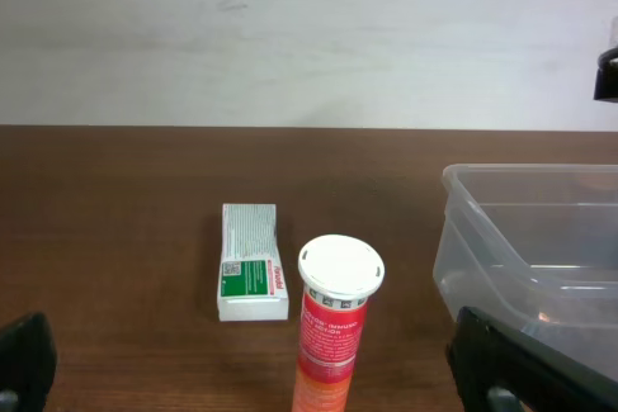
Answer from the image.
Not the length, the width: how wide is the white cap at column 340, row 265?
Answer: ~0.033m
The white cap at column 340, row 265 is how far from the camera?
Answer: ~0.162m
